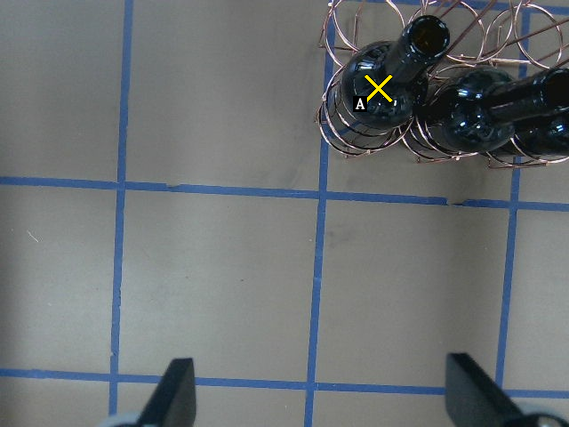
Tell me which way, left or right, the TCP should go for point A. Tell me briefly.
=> Hmm, right.
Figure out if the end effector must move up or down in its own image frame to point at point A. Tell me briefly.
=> That's a move up.
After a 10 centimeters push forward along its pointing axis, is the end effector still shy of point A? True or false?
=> True
